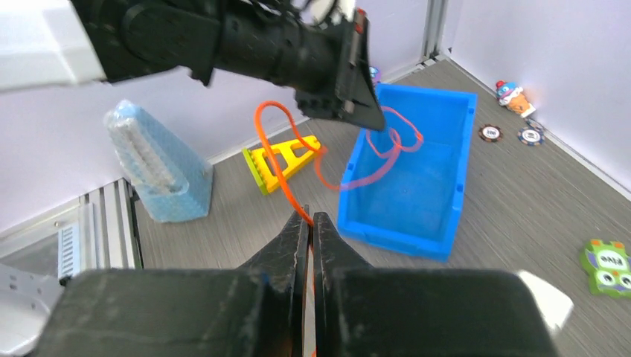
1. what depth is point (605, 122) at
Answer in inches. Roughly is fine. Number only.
19
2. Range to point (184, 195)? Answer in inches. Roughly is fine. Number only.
20
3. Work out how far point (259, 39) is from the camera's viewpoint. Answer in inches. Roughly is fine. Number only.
10
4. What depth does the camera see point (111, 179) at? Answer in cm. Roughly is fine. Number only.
63
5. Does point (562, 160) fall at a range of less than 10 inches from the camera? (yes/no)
No
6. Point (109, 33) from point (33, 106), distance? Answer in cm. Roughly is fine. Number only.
43
